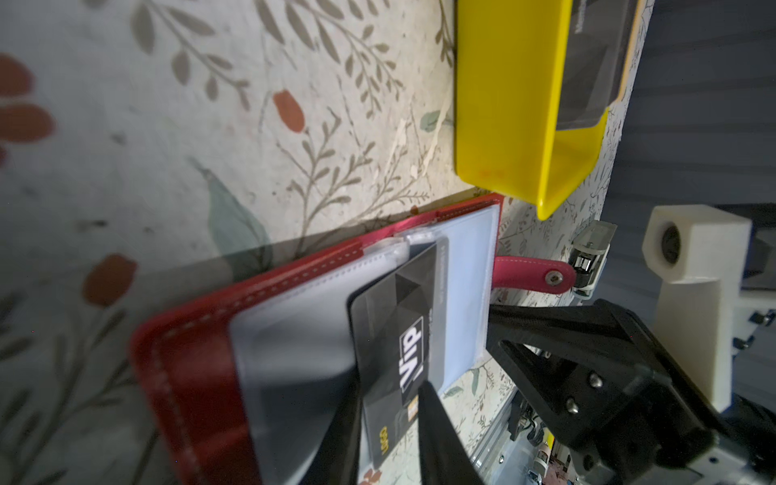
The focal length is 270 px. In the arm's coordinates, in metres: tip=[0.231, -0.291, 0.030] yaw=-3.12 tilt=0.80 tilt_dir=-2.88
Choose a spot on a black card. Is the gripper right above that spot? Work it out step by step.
Black card: pixel (392, 312)
Going straight down, the gripper lands at: (372, 389)
Error right in the picture ≈ 0.010 m
Error up in the picture ≈ 0.026 m
Picture right, in the arm's axes = (cos(yaw), sin(yaw)) = (cos(-3.12), sin(-3.12)) = (-1.000, -0.022)
Picture up, in the arm's axes = (-sin(yaw), cos(yaw)) = (0.022, -1.000)
Move = error right × picture right + error up × picture up = 0.010 × (-1.000, -0.022) + 0.026 × (0.022, -1.000) = (-0.009, -0.026) m
New position = tip + move = (0.231, -0.291) + (-0.009, -0.026) = (0.222, -0.317) m
Distance to move = √((-0.009)² + (-0.026)²) = 0.028 m
Lined up (within 0.02 m)? 0.028 ≥ 0.02, so no
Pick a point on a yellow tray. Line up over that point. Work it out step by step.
Yellow tray: pixel (518, 159)
Going straight down, the gripper lands at: (372, 389)
Error right in the picture ≈ 0.051 m
Error up in the picture ≈ 0.074 m
Picture right, in the arm's axes = (cos(yaw), sin(yaw)) = (cos(-3.12), sin(-3.12)) = (-1.000, -0.022)
Picture up, in the arm's axes = (-sin(yaw), cos(yaw)) = (0.022, -1.000)
Move = error right × picture right + error up × picture up = 0.051 × (-1.000, -0.022) + 0.074 × (0.022, -1.000) = (-0.049, -0.075) m
New position = tip + move = (0.231, -0.291) + (-0.049, -0.075) = (0.182, -0.366) m
Distance to move = √((-0.049)² + (-0.075)²) = 0.090 m
Lined up before moving (within 0.02 m)? 0.090 ≥ 0.02, so no
